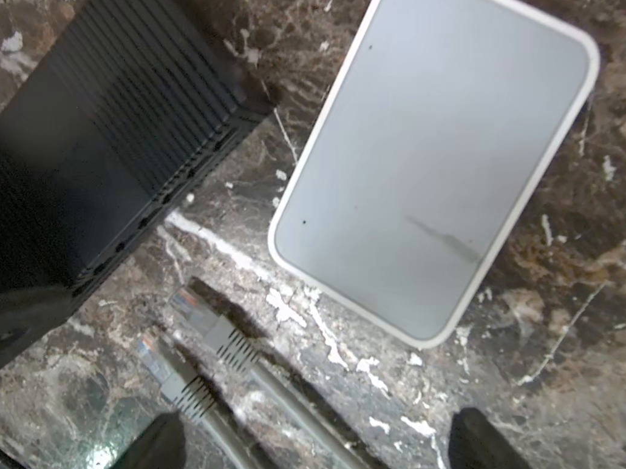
What lateral correction lines the TCP up with the white box @ (430, 141) (cm)? Round it. -> 4 cm to the right
Tell me whether the jaws would still fall short of the white box @ (430, 141) once pushed 4 cm along their axis. -> yes
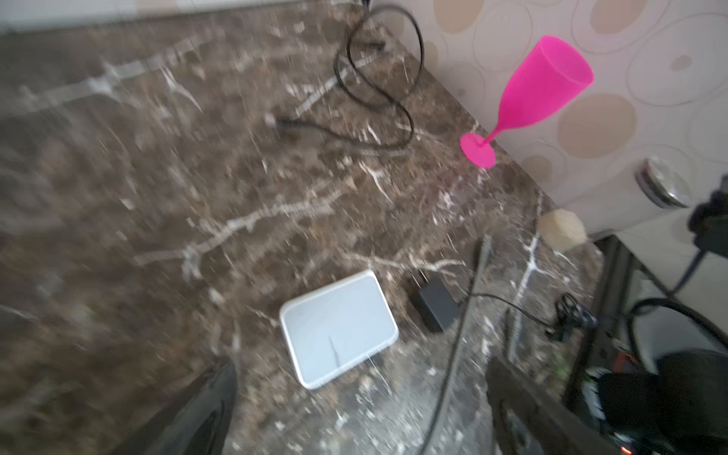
What lateral correction lines the TCP up with the small white rectangular box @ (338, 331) (cm)? Round it. -> 2 cm to the left
Tell me whether the jaws would still fall short of the small white rectangular box once pushed 5 cm along their axis. -> yes
